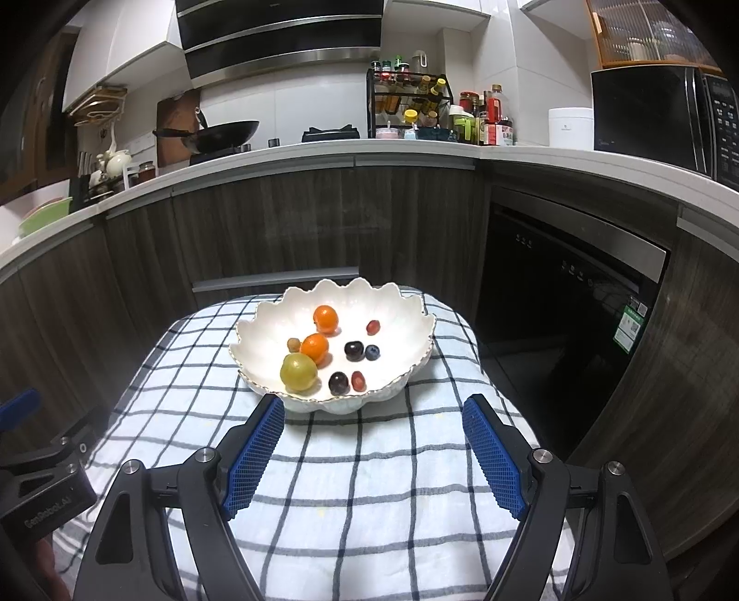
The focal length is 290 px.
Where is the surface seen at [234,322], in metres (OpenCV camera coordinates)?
(-0.275, 0.009, 0.517)

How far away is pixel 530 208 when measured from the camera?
55.8cm

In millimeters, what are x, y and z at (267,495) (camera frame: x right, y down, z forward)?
(-106, 178, 231)

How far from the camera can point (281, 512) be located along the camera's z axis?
0.22 m

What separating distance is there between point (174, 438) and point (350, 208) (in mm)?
716

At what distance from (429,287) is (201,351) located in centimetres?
72.0

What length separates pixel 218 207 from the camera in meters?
0.72

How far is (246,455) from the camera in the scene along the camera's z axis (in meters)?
0.07

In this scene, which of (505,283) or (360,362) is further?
(505,283)

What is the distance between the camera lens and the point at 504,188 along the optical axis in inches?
26.13

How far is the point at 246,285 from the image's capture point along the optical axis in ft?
2.83

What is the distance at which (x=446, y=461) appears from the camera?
0.26m

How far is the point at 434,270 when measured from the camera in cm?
90.7

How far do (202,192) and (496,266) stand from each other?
0.92m

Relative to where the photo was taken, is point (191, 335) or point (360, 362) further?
point (191, 335)

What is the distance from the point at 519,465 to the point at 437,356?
0.35 metres

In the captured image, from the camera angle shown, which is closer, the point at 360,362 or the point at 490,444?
the point at 490,444
